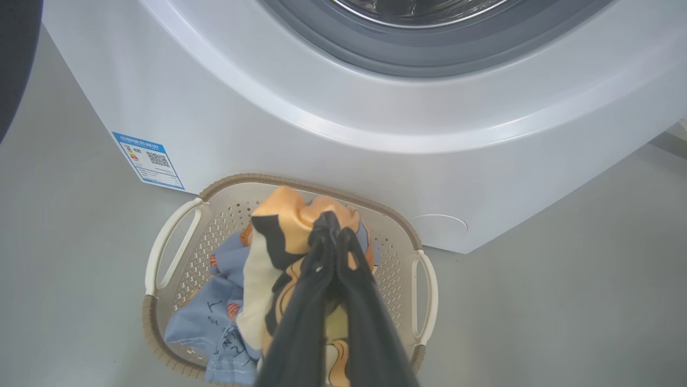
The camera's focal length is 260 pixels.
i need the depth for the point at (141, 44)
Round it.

23 cm.

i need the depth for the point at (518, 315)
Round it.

47 cm.

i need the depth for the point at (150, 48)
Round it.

23 cm.

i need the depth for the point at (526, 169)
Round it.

30 cm.

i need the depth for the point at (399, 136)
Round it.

30 cm.

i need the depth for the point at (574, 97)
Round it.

24 cm.

